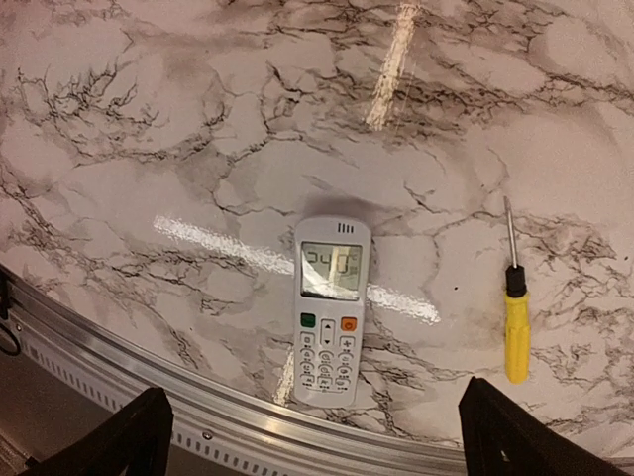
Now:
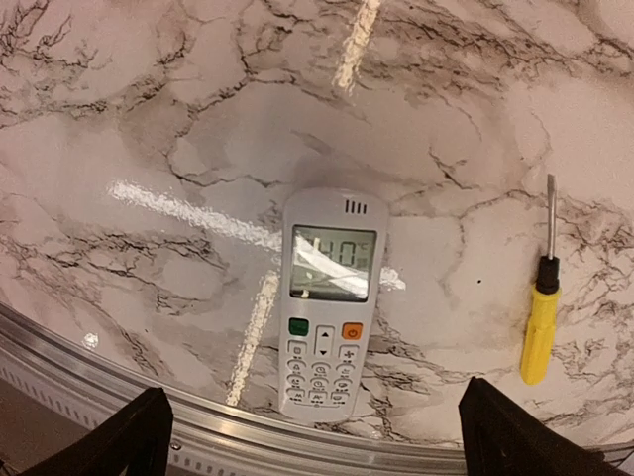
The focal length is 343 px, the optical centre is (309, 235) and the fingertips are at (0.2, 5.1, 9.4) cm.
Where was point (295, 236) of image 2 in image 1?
[303, 250]
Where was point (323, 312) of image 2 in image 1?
[326, 308]
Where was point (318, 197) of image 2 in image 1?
[318, 221]
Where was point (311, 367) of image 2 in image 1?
[318, 355]
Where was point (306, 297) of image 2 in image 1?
[313, 296]
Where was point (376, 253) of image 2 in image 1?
[363, 262]
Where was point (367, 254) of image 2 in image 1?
[356, 263]
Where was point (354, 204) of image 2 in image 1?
[344, 226]
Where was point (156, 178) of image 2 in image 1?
[204, 208]
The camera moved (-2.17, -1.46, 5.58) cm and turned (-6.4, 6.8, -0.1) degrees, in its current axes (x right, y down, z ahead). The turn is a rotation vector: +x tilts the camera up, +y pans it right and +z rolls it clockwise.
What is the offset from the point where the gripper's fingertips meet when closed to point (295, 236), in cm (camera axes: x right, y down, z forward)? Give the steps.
In image 1: (303, 250)
Lens distortion: small
Without the rotation = (303, 250) rotated by (6.4, -6.8, 0.1) degrees = (262, 212)
Disparity in x = 262 - 295 = -33 px
Pixels from centre = 262 - 309 = -47 px
Depth = (focal length × move right - pixels from centre × move ahead) / disparity = (343 × (-2.17) - (-47) × 5.58) / (-33) = (-744.31 - (-262.26)) / (-33) = -482.05 / (-33) = 14.6 cm
Right of the camera = (x - centre x) × depth / focal length = (295 - 309) × 14.6 / 343 = -0.6 cm
Down from the camera = (y - centre y) × depth / focal length = (236 - 235) × 14.6 / 343 = 0.0 cm
Offset = (right, down, depth) - fingertips = (-0.6, 0.0, 14.6) - (0.2, 5.1, 9.4) = (-0.8, -5.1, 5.2) cm
Between the fingers? no
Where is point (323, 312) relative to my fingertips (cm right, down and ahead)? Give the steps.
In image 1: (326, 308)
Lens distortion: small
Without the rotation = (326, 308) rotated by (6.4, -6.8, 0.1) degrees = (285, 269)
Disparity in y = 269 - 312 = -43 px
Pixels from centre = 269 - 235 = 34 px
Depth = (focal length × move down - pixels from centre × move ahead) / disparity = (343 × (-1.46) - 34 × 5.58) / (-43) = (-500.78 - 189.72) / (-43) = -690.5 / (-43) = 16.1 cm
Right of the camera = (x - centre x) × depth / focal length = (323 - 309) × 16.1 / 343 = 0.7 cm
Down from the camera = (y - centre y) × depth / focal length = (312 - 235) × 16.1 / 343 = 3.6 cm
Offset = (right, down, depth) - fingertips = (0.7, 3.6, 16.1) - (0.2, 5.1, 9.4) = (0.5, -1.5, 6.7) cm
Between the fingers? no
